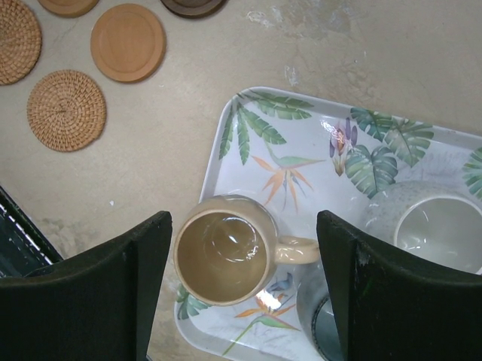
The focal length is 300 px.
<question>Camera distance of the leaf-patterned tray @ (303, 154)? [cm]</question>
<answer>33.0 centimeters</answer>
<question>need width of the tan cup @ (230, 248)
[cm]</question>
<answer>9.9 centimeters</answer>
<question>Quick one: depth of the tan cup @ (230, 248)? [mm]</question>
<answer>334 millimeters</answer>
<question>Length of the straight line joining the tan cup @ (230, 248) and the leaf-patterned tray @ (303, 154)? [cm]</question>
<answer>13.4 centimeters</answer>
